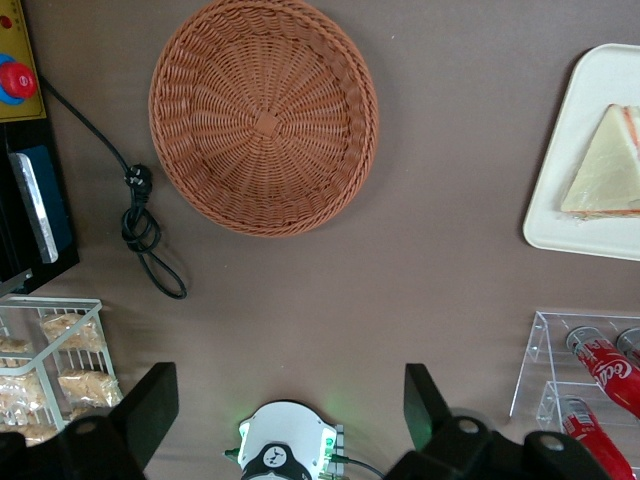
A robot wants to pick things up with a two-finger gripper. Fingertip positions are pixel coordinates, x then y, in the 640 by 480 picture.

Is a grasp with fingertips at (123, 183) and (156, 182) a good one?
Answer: Yes

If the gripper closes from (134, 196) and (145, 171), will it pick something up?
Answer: No

